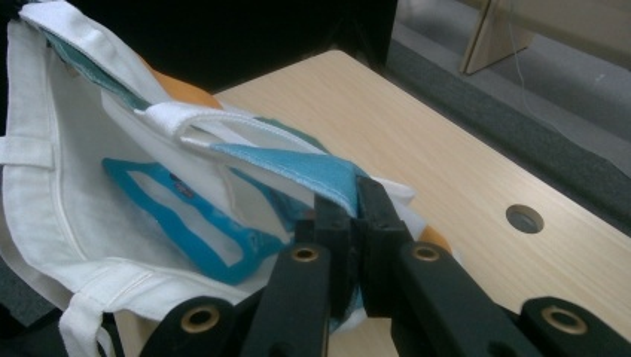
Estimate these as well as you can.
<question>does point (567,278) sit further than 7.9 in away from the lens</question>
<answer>Yes.</answer>
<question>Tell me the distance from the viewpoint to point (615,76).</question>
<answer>~176 cm.</answer>
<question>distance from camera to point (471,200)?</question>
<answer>~48 cm.</answer>
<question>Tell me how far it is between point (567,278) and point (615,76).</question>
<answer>~202 cm.</answer>
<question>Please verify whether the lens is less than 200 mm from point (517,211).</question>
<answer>No.</answer>
